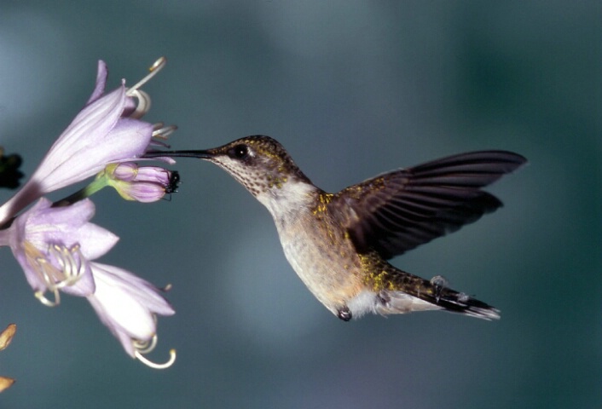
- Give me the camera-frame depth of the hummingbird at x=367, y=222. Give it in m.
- 0.270 m
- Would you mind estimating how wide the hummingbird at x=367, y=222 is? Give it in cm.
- 3.5 cm
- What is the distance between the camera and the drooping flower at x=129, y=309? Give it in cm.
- 22.2 cm
